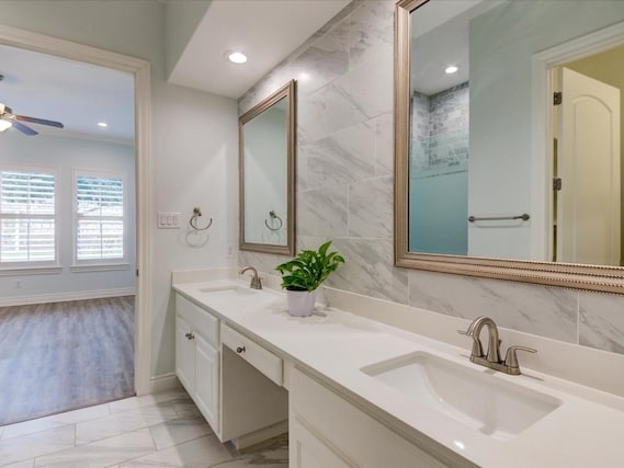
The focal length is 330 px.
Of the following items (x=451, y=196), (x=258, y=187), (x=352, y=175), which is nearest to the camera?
(x=451, y=196)

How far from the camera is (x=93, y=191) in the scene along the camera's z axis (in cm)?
551

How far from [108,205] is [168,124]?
4.06 meters

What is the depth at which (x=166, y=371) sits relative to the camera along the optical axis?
97.2 inches

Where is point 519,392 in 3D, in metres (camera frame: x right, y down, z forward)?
(0.55, 0.42, 0.91)

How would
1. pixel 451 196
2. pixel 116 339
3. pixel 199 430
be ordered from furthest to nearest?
pixel 116 339 → pixel 199 430 → pixel 451 196

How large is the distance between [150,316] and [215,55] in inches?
72.7

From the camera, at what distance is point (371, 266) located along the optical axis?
1533mm

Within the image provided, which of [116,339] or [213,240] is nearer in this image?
[213,240]

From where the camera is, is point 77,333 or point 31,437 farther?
point 77,333

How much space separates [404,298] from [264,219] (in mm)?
1293

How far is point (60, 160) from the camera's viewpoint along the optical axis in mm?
5197

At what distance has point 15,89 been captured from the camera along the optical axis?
3612mm

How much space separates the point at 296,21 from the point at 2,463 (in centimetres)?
275

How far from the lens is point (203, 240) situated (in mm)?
2606

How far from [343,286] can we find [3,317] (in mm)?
5093

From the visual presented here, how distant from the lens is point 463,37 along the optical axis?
1240mm

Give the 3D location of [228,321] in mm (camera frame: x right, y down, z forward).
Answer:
(-394, 412, 1555)

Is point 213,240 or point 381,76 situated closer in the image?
point 381,76

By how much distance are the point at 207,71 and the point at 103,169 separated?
14.3 ft

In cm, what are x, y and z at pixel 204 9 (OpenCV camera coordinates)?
(-56, -118, 172)

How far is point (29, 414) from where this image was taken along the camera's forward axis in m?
2.08

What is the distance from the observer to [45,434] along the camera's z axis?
6.20 feet
